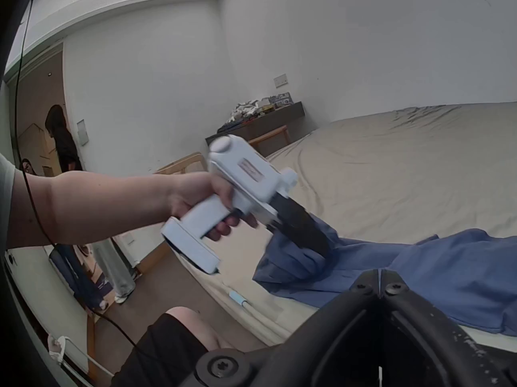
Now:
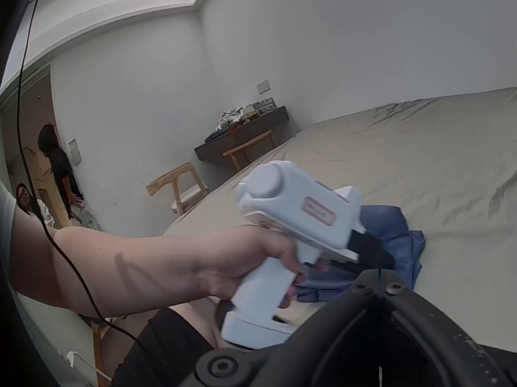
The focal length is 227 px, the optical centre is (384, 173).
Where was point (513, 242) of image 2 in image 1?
out of view
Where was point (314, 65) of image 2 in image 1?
[334, 63]
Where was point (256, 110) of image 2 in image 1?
[271, 104]
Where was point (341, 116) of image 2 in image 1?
[359, 116]
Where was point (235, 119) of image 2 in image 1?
[250, 111]
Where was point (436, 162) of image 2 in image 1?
[468, 174]
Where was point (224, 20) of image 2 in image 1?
[244, 11]
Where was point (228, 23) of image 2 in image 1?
[248, 14]
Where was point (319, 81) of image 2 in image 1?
[339, 79]
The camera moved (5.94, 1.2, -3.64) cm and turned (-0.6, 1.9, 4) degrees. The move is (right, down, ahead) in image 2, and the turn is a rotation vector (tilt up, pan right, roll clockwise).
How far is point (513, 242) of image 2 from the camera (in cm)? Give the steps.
Same point in image 1: out of view, so can't triangulate
Estimated depth ≈ 31.7 cm
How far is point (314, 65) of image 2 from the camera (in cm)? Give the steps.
Same point in image 1: (334, 63)
Lens distortion: too large to triangulate
Estimated depth ≈ 161.8 cm
